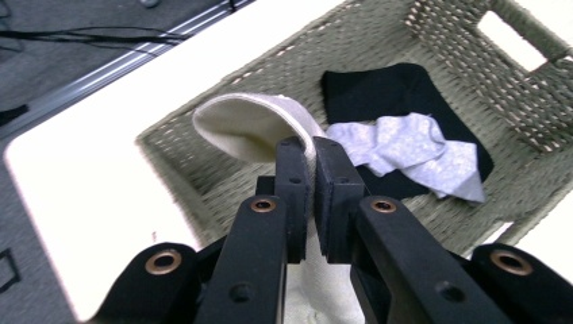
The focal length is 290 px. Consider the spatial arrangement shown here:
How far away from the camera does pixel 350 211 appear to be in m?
0.09

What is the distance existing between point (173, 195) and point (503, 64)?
38.8 centimetres

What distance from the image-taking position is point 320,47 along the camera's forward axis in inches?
13.10

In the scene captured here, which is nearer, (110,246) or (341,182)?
(341,182)

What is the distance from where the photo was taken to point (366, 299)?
0.243 feet

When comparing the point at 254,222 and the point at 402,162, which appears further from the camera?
the point at 402,162

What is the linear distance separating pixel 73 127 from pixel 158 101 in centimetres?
11.7

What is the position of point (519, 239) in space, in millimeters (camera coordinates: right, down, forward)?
(180, 60, 225)

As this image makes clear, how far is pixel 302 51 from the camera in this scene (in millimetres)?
314

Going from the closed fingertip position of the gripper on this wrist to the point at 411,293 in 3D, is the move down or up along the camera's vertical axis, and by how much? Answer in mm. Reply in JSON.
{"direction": "down", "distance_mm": 21}

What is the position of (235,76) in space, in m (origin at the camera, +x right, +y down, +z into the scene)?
(-0.048, -0.081, 0.276)

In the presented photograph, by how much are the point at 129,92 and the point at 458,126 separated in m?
0.45

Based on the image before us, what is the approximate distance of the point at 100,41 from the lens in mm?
1216

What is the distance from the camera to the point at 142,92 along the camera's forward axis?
40.8 centimetres

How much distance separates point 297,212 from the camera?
0.286 ft

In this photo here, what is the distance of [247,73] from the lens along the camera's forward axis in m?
0.28

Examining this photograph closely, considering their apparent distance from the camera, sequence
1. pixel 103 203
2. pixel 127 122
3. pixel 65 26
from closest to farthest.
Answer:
pixel 103 203 → pixel 127 122 → pixel 65 26

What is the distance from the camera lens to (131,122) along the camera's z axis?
15.51 inches

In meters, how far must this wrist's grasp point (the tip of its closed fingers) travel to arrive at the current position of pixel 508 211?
0.26

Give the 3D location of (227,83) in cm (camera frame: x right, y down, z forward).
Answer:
(-5.5, -7.5, 27.5)

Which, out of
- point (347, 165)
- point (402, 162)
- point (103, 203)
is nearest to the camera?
point (347, 165)

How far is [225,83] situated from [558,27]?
505 mm

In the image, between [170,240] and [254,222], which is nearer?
[254,222]

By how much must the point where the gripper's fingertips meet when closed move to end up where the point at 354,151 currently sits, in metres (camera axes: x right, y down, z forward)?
(0.070, -0.014, 0.233)

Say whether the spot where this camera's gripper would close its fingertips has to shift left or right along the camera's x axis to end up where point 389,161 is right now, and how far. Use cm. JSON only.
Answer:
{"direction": "right", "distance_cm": 11.1}

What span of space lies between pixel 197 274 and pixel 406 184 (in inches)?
12.72

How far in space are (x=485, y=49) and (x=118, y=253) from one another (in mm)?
499
